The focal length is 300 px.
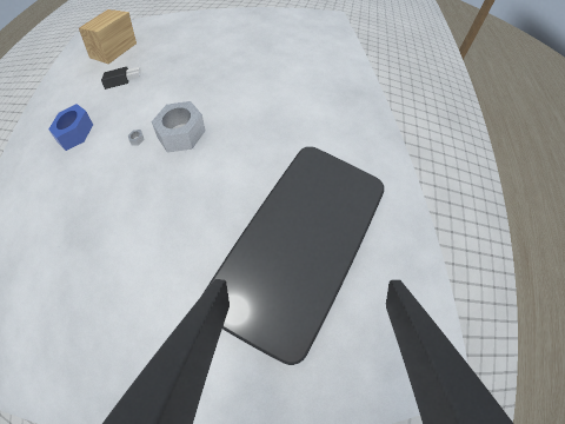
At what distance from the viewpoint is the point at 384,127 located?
0.873ft

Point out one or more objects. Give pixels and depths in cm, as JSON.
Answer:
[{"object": "nut", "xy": [174, 119], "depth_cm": 24.6}, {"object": "plug", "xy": [119, 77], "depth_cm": 26.9}, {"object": "phone", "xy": [298, 253], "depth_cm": 19.5}, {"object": "cube", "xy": [108, 35], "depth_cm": 27.5}]

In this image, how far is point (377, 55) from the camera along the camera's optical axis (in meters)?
0.329

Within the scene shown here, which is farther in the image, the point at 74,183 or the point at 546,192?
the point at 546,192

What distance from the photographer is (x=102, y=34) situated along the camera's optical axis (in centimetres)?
26.6

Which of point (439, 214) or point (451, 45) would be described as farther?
point (451, 45)

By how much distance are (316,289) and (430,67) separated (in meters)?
0.331

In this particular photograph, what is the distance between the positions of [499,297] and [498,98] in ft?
8.130

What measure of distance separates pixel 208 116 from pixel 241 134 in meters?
0.040

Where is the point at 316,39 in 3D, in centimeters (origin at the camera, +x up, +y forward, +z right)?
(21.9, 33.5, 3.8)

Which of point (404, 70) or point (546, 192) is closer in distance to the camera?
point (404, 70)

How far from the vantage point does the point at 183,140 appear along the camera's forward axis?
0.753 feet

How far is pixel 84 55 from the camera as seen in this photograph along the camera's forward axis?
0.313 m

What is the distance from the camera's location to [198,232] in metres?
0.207

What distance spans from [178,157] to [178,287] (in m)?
0.108

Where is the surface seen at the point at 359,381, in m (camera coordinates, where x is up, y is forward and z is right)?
(-0.107, 0.164, 0.047)

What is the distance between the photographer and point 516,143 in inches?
63.57

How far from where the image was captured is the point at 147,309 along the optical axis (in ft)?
0.589
